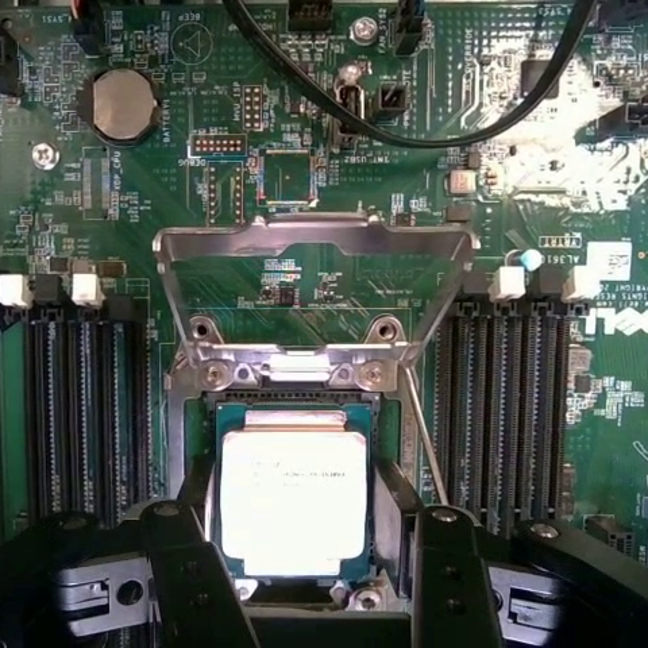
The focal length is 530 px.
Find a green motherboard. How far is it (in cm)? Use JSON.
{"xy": [240, 151], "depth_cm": 15.9}
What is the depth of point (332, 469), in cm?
15.3
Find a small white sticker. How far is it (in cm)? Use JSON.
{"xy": [609, 257], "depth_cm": 15.8}
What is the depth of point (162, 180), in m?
0.160
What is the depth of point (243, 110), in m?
0.158
